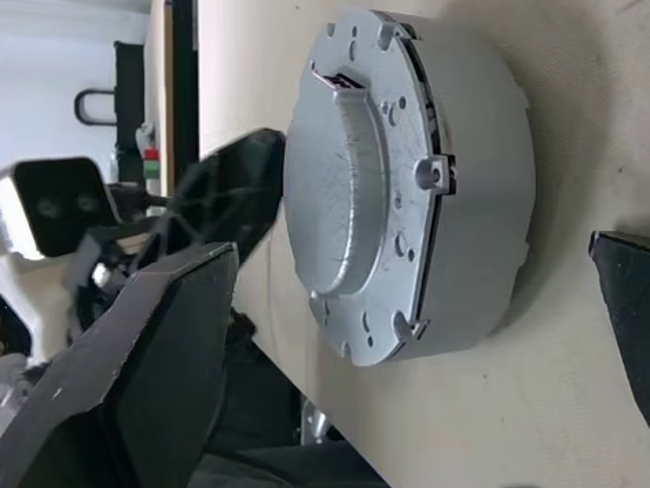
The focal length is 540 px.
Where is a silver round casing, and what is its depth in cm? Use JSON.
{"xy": [411, 172], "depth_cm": 10.2}
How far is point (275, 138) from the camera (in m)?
0.170
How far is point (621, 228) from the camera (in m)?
0.104
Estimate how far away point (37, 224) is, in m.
0.212
